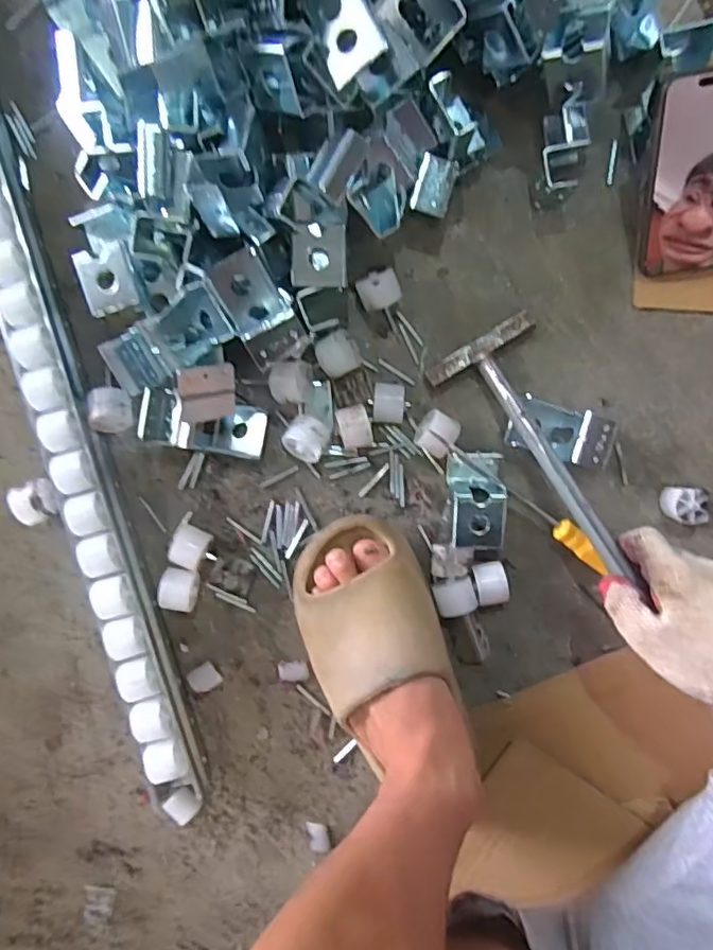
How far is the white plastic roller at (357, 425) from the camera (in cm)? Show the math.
Edge pixels: (350, 406), (360, 449)
Actual size ≈ 3.9 cm
Size in the image = √((360 − 350)² + (449 − 406)²) = 44 px
Focal length ≈ 590 px
Distance = focal length × actual size / size in the image = 590 × 3.9 / 44 = 52.3 cm
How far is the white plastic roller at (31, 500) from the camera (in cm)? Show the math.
Edge pixels: (9, 510), (55, 493)
Actual size ≈ 4.3 cm
Size in the image = √((55 − 9)² + (510 − 493)²) = 49 px
Distance = focal length × actual size / size in the image = 590 × 4.3 / 49 = 51.8 cm
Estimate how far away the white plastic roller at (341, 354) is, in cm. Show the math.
Edge pixels: (327, 333), (348, 374)
Actual size ≈ 3.9 cm
Size in the image = √((348 − 327)² + (374 − 333)²) = 46 px
Distance = focal length × actual size / size in the image = 590 × 3.9 / 46 = 50.0 cm
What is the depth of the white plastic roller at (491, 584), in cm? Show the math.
Edge pixels: (486, 562), (495, 606)
Actual size ≈ 3.9 cm
Size in the image = √((495 − 486)² + (606 − 562)²) = 45 px
Distance = focal length × actual size / size in the image = 590 × 3.9 / 45 = 51.1 cm
